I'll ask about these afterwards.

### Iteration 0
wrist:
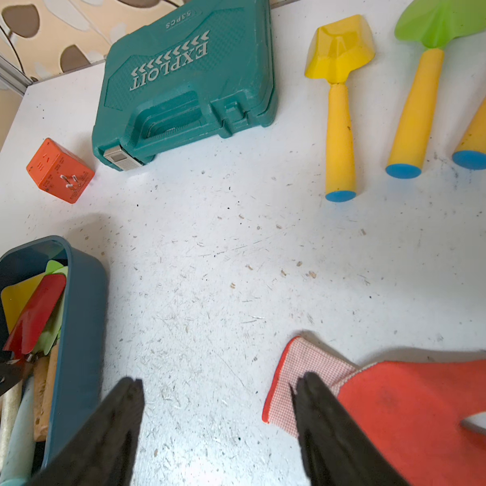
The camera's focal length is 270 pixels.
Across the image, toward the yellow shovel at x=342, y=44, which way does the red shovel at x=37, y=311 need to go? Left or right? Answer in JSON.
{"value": "right"}
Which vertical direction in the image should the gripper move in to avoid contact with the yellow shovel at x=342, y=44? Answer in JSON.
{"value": "down"}
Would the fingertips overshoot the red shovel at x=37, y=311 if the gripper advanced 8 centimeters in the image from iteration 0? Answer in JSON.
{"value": false}

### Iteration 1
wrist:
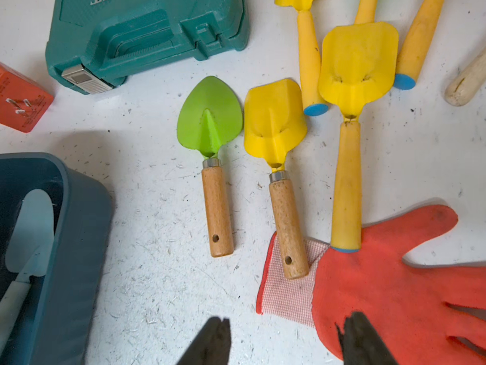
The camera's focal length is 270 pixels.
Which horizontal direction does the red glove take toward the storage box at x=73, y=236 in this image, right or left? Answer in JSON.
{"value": "left"}
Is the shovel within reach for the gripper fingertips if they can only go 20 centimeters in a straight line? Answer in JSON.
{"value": false}
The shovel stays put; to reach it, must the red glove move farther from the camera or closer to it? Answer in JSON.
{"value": "farther"}
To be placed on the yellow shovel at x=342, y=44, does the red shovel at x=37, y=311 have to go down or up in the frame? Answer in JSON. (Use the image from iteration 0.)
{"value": "up"}
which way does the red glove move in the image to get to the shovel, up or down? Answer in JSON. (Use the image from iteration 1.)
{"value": "up"}
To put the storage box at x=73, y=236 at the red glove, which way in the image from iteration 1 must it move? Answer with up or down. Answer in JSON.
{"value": "down"}
